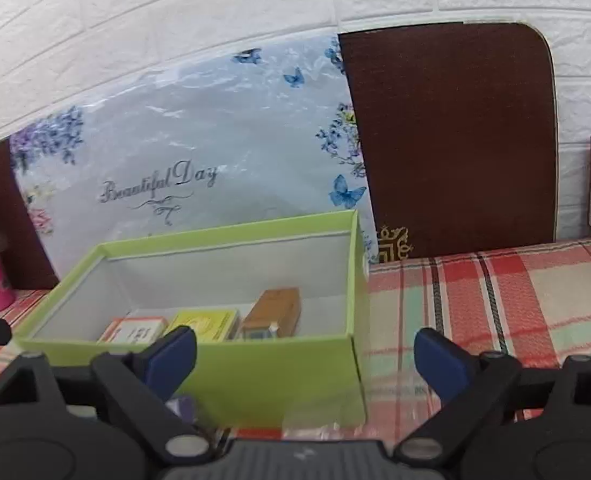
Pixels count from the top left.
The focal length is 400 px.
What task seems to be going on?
Picking or placing small boxes in a bin

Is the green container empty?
No, it has small boxes inside.

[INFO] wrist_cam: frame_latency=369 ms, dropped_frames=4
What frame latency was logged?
The logged frame latency was 369 ms.

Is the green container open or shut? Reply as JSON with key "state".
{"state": "open"}

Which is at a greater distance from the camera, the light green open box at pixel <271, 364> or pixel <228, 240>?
pixel <228, 240>

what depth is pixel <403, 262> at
417 millimeters

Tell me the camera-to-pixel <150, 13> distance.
380 millimeters

